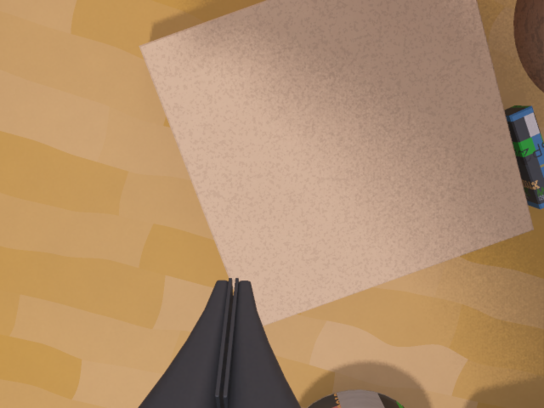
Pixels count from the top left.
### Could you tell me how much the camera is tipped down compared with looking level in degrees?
78°

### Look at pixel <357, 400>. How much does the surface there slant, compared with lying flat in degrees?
90°

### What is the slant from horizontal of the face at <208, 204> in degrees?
0°

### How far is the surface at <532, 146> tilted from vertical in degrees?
90°

